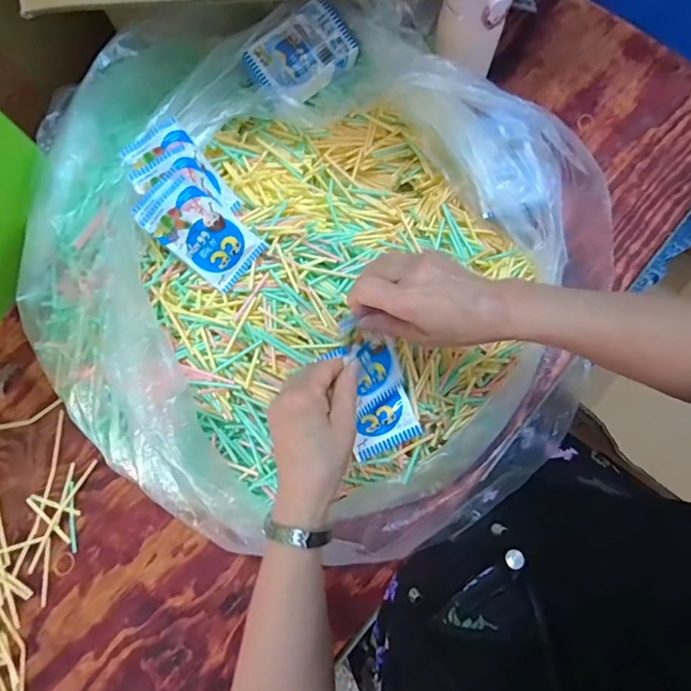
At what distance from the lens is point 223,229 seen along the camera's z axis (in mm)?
448

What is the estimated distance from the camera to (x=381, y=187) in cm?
53.7

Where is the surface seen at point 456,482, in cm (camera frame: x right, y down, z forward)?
(11.9, 14.5, 50.4)

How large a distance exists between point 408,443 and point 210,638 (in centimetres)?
28.5

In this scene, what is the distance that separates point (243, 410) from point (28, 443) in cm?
25.8

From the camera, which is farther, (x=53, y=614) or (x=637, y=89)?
(x=637, y=89)

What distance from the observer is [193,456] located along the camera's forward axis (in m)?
0.418

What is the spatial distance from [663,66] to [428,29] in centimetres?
34.7

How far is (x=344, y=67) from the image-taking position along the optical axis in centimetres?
48.0

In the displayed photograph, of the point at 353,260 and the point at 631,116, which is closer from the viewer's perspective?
the point at 353,260

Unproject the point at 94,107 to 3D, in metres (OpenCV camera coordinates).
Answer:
(-0.267, -0.254, 0.476)

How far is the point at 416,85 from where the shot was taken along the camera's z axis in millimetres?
431

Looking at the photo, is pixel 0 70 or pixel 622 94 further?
pixel 622 94

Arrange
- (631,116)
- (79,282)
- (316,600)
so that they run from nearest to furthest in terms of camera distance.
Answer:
1. (316,600)
2. (79,282)
3. (631,116)

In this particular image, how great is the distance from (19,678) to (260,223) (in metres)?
0.516

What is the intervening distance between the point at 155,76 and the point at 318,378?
398mm

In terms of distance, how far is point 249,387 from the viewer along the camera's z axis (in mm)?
453

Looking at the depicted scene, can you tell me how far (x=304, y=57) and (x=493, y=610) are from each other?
51.4 centimetres

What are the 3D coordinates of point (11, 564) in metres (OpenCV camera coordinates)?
(-0.348, 0.226, 0.491)

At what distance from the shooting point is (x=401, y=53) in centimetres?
45.7

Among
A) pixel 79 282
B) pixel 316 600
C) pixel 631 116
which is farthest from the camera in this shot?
pixel 631 116

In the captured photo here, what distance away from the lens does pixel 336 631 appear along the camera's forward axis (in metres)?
0.480

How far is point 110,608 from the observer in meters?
0.489
